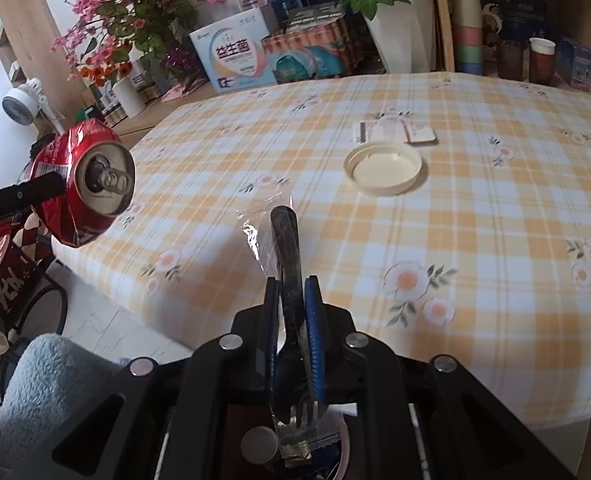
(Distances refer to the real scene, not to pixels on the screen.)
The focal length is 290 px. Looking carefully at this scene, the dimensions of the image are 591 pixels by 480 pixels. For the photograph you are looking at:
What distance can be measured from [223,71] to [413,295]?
2.819 ft

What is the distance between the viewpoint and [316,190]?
1.104 feet

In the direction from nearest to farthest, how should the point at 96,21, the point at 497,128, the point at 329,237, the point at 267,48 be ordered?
the point at 329,237
the point at 497,128
the point at 267,48
the point at 96,21

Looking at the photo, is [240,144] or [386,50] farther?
[386,50]

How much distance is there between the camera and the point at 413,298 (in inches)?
8.59

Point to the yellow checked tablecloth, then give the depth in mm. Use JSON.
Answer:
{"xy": [500, 221], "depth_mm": 232}

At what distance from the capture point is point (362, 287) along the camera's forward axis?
9.46 inches

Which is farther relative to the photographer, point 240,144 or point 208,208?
point 240,144

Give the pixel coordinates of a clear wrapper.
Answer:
(285, 240)

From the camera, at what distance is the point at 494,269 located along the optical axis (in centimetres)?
20.7

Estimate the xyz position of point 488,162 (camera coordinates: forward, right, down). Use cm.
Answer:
(28.4, 23.7, -9.0)

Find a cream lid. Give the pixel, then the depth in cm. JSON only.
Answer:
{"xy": [383, 167], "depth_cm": 32.8}

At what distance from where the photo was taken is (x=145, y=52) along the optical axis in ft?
3.02

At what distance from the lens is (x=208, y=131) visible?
559 millimetres

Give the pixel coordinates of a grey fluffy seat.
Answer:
(52, 379)

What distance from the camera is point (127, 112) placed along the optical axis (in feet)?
3.66

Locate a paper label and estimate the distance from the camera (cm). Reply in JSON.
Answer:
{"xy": [392, 132], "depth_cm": 34.8}

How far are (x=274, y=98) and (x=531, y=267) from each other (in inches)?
22.71

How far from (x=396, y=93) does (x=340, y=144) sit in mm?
187

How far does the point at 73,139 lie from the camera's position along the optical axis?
6.41 inches

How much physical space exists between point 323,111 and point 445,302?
390 millimetres

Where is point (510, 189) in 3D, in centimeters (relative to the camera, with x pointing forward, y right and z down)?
(25.0, 23.9, -5.0)
